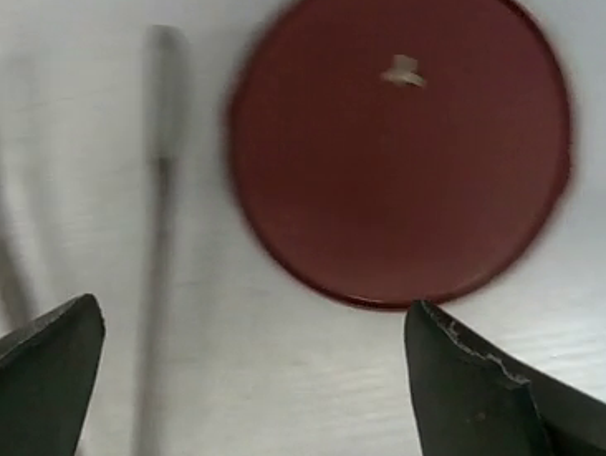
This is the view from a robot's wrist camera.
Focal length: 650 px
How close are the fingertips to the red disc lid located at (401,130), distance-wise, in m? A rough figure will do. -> 0.14m
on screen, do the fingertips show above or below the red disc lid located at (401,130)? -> below
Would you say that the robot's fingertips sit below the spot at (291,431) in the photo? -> no
